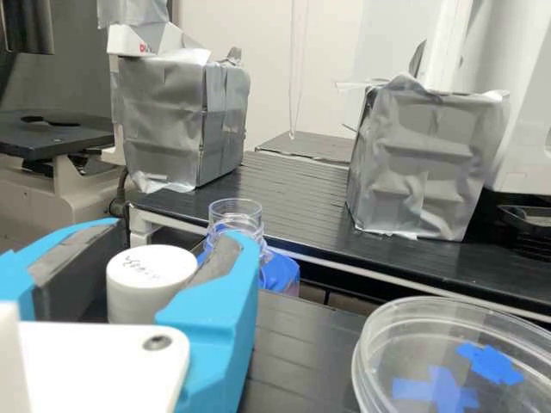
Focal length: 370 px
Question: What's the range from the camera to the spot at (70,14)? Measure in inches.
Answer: Around 44.2 inches.

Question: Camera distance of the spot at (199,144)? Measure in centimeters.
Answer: The camera is 34.3 centimeters from the spot at (199,144).

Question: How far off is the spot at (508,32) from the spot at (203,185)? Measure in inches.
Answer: 11.4 inches or so.

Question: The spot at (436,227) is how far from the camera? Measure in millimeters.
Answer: Close to 300 millimeters.

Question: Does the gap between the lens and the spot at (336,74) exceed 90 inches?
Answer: No.

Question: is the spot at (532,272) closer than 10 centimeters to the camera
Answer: No.

